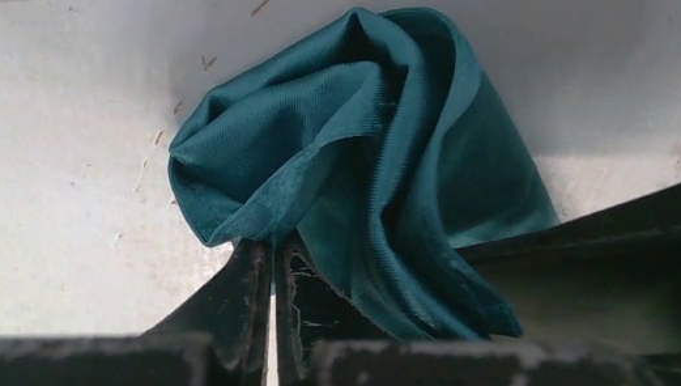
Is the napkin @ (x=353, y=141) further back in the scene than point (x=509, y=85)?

no

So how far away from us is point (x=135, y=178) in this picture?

15.6 centimetres

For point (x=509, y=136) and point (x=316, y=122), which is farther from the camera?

point (x=509, y=136)

